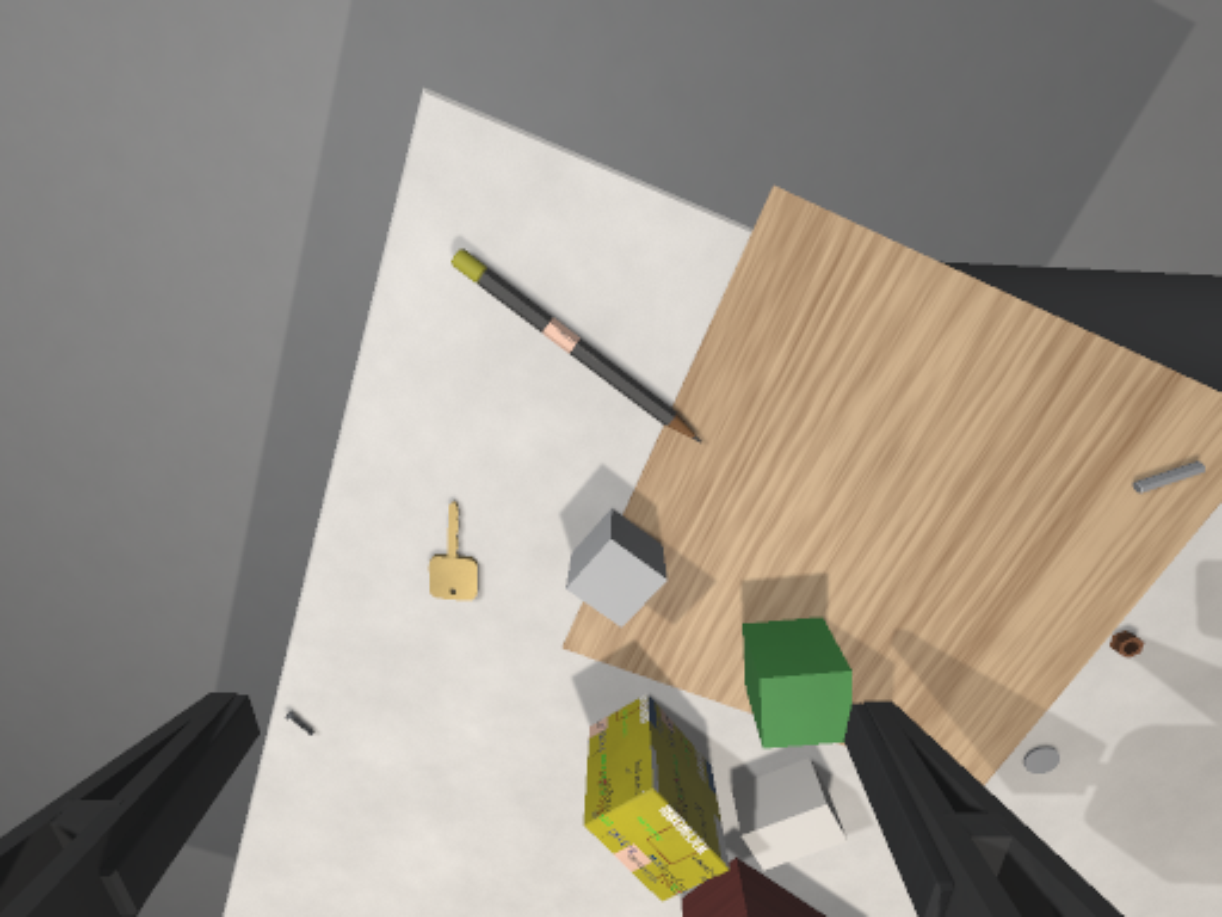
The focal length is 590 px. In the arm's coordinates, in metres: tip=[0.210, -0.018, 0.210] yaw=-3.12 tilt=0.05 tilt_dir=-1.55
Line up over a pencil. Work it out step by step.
Pencil: at (569, 340)
Where the gripper would land: (598, 387)
Offset right in the image ≈ -0.013 m
Offset up in the image ≈ 0.025 m
Image right, in the arm's axes = (cos(yaw), sin(yaw)) = (cos(-3.12), sin(-3.12)) = (-1.000, -0.022)
Image up, in the arm's axes = (-sin(yaw), cos(yaw)) = (0.022, -1.000)
Move = offset right · image right + offset up · image up = -0.013 · (-1.000, -0.022) + 0.025 · (0.022, -1.000) = (0.014, -0.025) m
New position = tip + move = (0.210, -0.018) + (0.014, -0.025) = (0.224, -0.043) m
Distance to move = √(0.014² + (-0.025)²) = 0.029 m
Lined up before the move (within 0.02 m)? 0.029 ≥ 0.02, so no
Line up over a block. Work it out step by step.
Block: at (616, 569)
Where the gripper would land: (598, 387)
Offset right in the image ≈ 0.010 m
Offset up in the image ≈ -0.082 m
Image right, in the arm's axes = (cos(yaw), sin(yaw)) = (cos(-3.12), sin(-3.12)) = (-1.000, -0.022)
Image up, in the arm's axes = (-sin(yaw), cos(yaw)) = (0.022, -1.000)
Move = offset right · image right + offset up · image up = 0.010 · (-1.000, -0.022) + (-0.082) · (0.022, -1.000) = (-0.012, 0.082) m
New position = tip + move = (0.210, -0.018) + (-0.012, 0.082) = (0.198, 0.064) m
Distance to move = √((-0.012)² + 0.082²) = 0.083 m
Lined up before the move (within 0.02 m)? 0.083 ≥ 0.02, so no
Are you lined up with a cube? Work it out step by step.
Cube: at (795, 681)
Where the gripper would land: (598, 387)
Offset right in the image ≈ 0.102 m
Offset up in the image ≈ -0.141 m
Image right, in the arm's axes = (cos(yaw), sin(yaw)) = (cos(-3.12), sin(-3.12)) = (-1.000, -0.022)
Image up, in the arm's axes = (-sin(yaw), cos(yaw)) = (0.022, -1.000)
Move = offset right · image right + offset up · image up = 0.102 · (-1.000, -0.022) + (-0.141) · (0.022, -1.000) = (-0.105, 0.139) m
New position = tip + move = (0.210, -0.018) + (-0.105, 0.139) = (0.105, 0.121) m
Distance to move = √((-0.105)² + 0.139²) = 0.174 m
Lined up (within 0.02 m)? 0.174 ≥ 0.02, so no
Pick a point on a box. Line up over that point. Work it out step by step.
Box: at (652, 801)
Where the gripper would land: (598, 387)
Offset right in the image ≈ 0.029 m
Offset up in the image ≈ -0.198 m
Image right, in the arm's axes = (cos(yaw), sin(yaw)) = (cos(-3.12), sin(-3.12)) = (-1.000, -0.022)
Image up, in the arm's axes = (-sin(yaw), cos(yaw)) = (0.022, -1.000)
Move = offset right · image right + offset up · image up = 0.029 · (-1.000, -0.022) + (-0.198) · (0.022, -1.000) = (-0.033, 0.197) m
New position = tip + move = (0.210, -0.018) + (-0.033, 0.197) = (0.177, 0.179) m
Distance to move = √((-0.033)² + 0.197²) = 0.200 m
Lined up before the move (within 0.02 m)? 0.200 ≥ 0.02, so no
